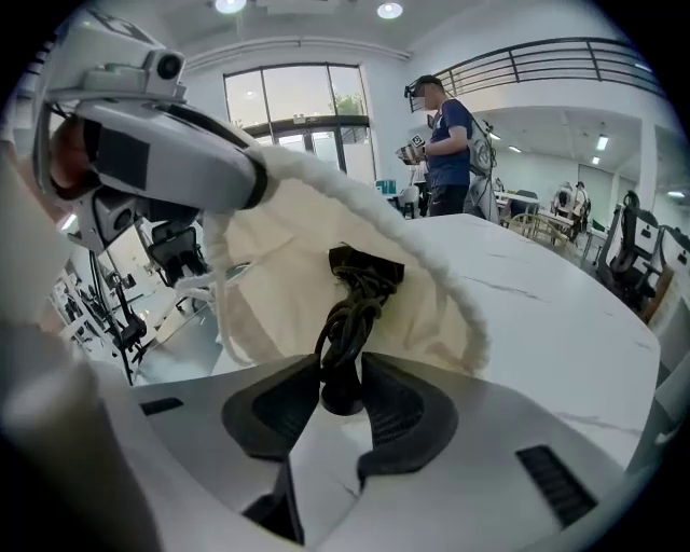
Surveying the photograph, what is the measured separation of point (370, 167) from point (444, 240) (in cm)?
484.2

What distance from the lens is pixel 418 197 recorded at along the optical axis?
177.4 centimetres

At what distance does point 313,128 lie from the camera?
3.23 metres

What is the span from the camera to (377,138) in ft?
11.87

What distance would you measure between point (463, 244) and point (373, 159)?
195.49 inches

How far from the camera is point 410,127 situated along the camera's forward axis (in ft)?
11.90

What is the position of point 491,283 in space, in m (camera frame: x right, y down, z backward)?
(0.241, 0.018, -0.209)

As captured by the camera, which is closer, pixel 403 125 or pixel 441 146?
pixel 441 146

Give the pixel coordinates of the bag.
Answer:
(291,268)

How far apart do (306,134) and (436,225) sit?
14.548 ft

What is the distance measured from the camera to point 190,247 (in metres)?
1.37

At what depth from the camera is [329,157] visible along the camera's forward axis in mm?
3711

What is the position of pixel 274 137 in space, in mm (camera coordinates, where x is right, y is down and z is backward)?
(-1602, -3206, -3062)

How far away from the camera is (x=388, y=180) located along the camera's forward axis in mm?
3309

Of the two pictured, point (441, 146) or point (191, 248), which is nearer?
point (441, 146)

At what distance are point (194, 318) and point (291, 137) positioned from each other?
4195mm

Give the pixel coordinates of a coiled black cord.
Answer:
(350, 319)

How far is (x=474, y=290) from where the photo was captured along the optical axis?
0.20 meters

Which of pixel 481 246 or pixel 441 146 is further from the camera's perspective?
pixel 441 146
